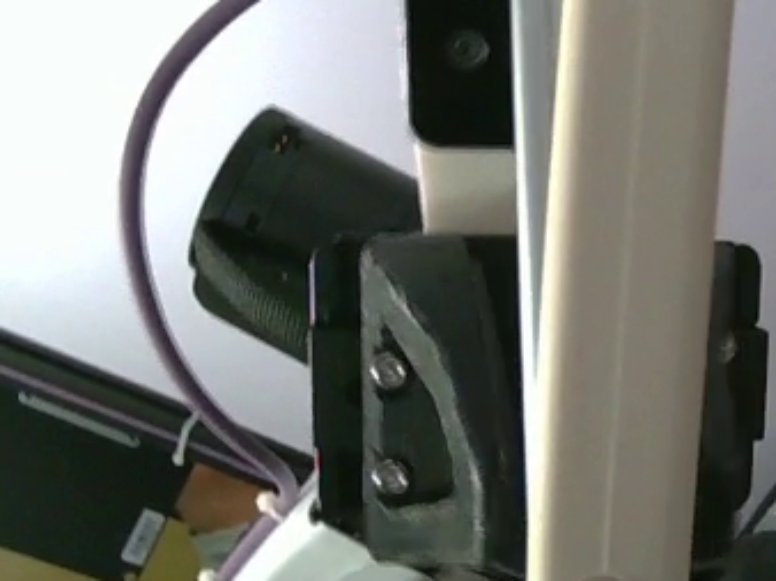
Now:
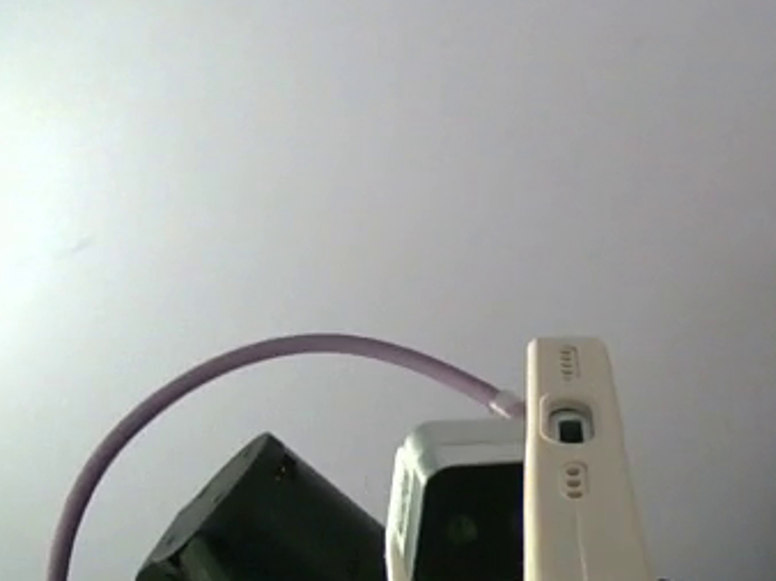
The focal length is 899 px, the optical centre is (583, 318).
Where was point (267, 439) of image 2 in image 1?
[269, 112]
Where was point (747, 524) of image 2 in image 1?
out of view
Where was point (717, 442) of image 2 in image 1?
out of view
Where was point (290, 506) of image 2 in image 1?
[301, 184]
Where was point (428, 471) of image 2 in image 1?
moved
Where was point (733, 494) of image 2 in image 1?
out of view
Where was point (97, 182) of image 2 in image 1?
out of view
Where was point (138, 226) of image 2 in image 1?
out of view
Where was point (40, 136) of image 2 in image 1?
out of view
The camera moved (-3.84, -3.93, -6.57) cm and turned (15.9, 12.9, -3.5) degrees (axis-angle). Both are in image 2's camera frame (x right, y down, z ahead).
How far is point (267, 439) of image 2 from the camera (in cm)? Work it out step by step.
Same point in image 1: (269, 112)
Lens distortion: small
With the camera's turn undone = (269, 112) rotated by (-15.9, -12.9, 3.5) degrees = (38, 331)
Parallax in x = 38 - 267 = -229 px
Pixels from centre = 38 - 583 = -545 px
Depth = (focal length × move right - pixels from centre × move ahead) / parallax = (899 × (-3.84) - (-545) × (-6.57)) / (-229) = (-3452.16 - 3580.65) / (-229) = -7032.81 / (-229) = 30.7 cm
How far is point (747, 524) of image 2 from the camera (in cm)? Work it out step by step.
Same point in image 1: out of view, so can't triangulate
Depth by eye ≈ 73.5 cm
